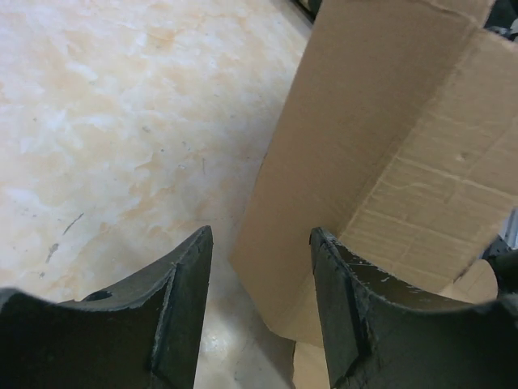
How far are the fingers' ends from the cardboard at [392, 153] in millimeters?

66

